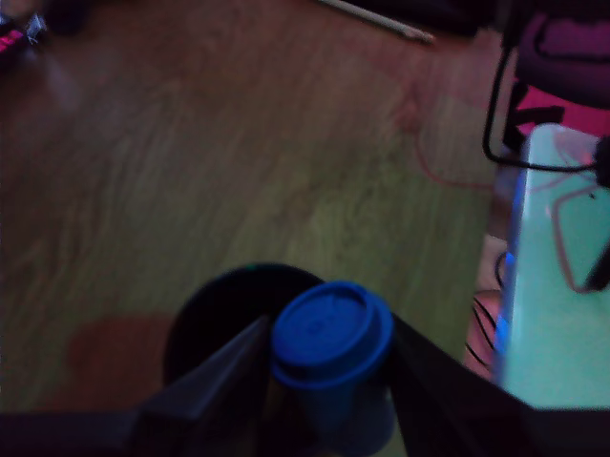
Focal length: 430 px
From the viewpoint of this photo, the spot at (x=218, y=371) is 92 mm away.
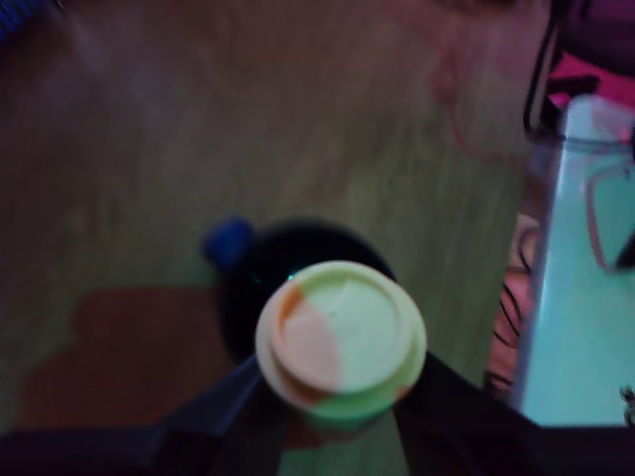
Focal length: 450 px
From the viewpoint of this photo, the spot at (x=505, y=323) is 311 mm away.
